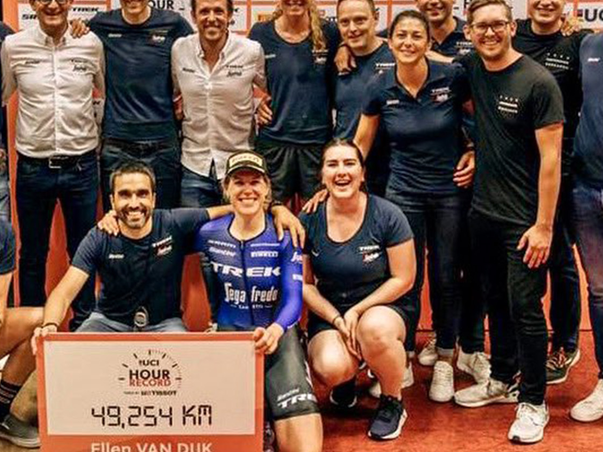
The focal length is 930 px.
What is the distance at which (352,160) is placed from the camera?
3275 mm

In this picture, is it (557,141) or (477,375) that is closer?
(557,141)

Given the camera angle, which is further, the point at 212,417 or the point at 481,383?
the point at 481,383

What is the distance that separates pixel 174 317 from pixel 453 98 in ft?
4.33

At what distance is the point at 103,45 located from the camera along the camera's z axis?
147 inches

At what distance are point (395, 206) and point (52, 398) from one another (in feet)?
4.61

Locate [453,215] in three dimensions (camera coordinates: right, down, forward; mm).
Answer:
(581, -40, 3621)

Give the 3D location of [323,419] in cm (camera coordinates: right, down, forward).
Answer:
(8, 73, 358)

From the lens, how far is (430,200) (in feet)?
11.9

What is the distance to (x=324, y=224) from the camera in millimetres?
3430

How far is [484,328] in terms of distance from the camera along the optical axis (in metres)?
3.94

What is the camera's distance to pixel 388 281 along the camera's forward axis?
11.2 feet

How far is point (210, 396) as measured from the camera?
9.73ft

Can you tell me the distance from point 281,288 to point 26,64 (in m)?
1.39

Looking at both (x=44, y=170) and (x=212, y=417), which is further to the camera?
(x=44, y=170)

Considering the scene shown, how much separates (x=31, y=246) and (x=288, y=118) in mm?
1210

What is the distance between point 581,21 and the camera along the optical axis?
4264 mm

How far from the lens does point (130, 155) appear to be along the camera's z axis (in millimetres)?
3768

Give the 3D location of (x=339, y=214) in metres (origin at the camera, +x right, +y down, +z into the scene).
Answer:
(0.14, -0.04, 3.42)

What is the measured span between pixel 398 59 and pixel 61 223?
1935 mm

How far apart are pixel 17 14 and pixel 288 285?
1893 mm
